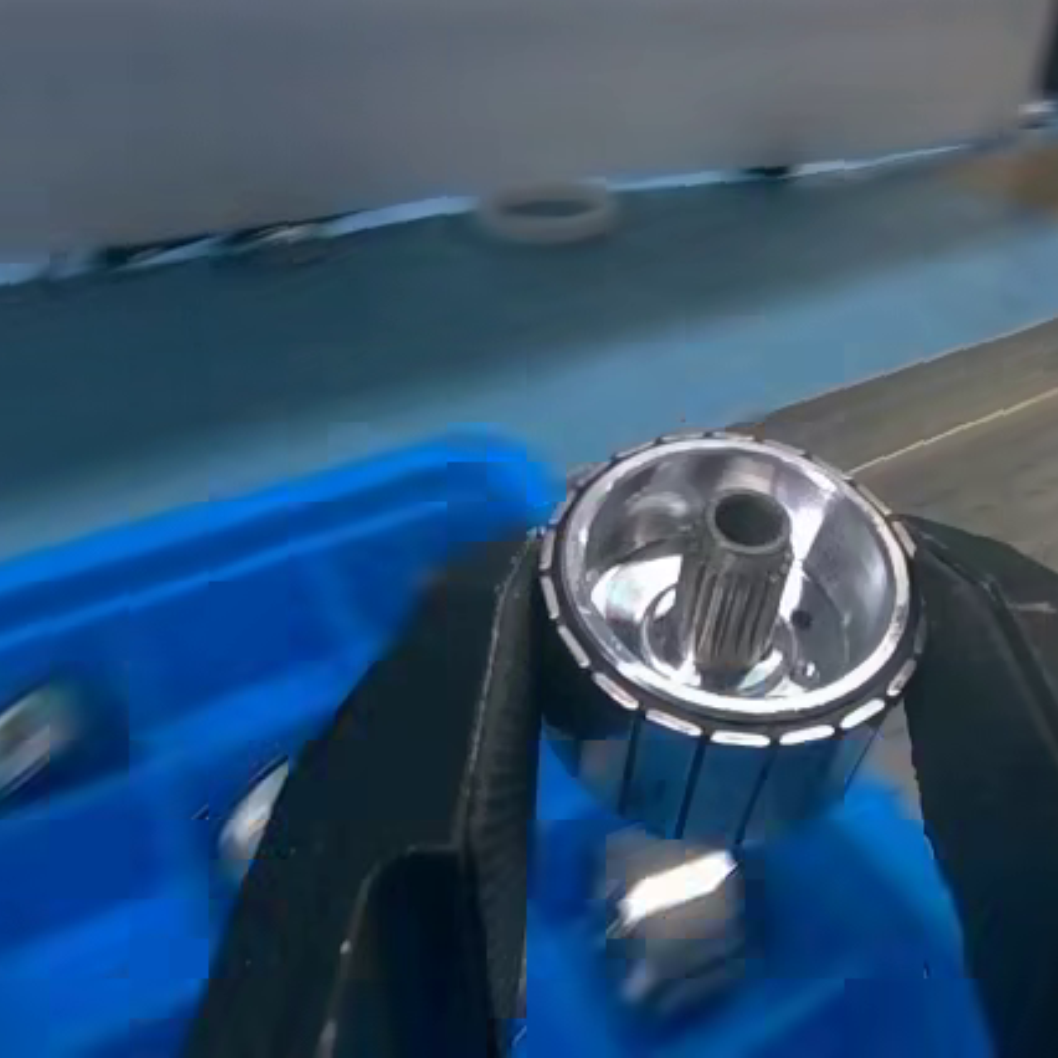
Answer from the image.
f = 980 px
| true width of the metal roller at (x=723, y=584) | 3.4 cm |
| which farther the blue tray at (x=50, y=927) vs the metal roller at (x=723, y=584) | the blue tray |
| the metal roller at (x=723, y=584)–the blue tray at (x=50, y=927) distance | 17.8 cm |
